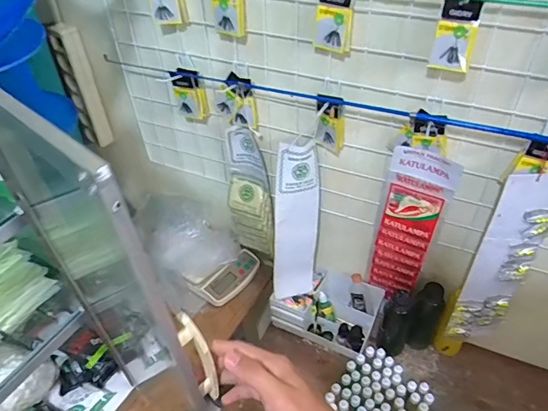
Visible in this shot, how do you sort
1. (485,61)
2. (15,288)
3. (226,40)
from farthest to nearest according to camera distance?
(226,40) → (15,288) → (485,61)

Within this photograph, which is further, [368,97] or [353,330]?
[353,330]

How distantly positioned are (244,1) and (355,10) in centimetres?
18.3

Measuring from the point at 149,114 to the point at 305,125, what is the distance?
0.37 metres

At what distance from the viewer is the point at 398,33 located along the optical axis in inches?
24.87

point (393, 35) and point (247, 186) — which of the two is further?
point (247, 186)

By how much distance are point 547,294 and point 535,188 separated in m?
0.24

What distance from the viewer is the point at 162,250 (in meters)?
1.01

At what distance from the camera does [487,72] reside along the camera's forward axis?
61.8 centimetres

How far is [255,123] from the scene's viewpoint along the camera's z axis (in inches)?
33.10

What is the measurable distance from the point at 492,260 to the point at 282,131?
445 mm

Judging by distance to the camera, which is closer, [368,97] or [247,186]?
[368,97]

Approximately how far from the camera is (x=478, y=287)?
79.0 centimetres

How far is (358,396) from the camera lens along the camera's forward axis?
846 mm

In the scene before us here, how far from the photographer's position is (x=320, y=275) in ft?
3.42

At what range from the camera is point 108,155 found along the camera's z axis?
1.09 metres

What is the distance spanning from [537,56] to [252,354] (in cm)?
51.7

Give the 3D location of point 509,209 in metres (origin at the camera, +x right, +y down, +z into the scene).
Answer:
(0.371, 0.006, 0.672)

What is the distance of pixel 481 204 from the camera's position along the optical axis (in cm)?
73.6

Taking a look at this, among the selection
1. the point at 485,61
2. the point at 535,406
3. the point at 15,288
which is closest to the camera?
the point at 485,61

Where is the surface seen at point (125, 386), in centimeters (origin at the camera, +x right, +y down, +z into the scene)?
(-27.3, 33.4, 79.9)

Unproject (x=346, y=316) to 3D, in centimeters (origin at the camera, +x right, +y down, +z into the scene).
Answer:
(17.4, 26.6, 102.8)
